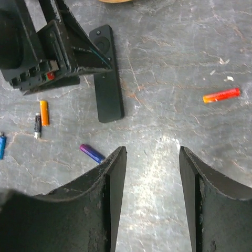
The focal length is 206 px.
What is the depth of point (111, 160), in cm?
11.4
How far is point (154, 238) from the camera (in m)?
0.26
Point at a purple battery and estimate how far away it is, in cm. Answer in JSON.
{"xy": [91, 153], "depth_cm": 30.4}
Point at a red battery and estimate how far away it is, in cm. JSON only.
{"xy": [222, 94], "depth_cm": 24.6}
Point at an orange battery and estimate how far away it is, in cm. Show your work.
Position in the image: (43, 112)
Endpoints: (43, 100), (45, 126)
Span in the image = sqrt((45 - 43)^2 + (126 - 100)^2) = 26 px
Physical span: about 4.5 cm
Depth = focal length * physical span / span in the image = 206 * 4.5 / 26 = 35.7 cm
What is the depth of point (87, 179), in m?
0.09
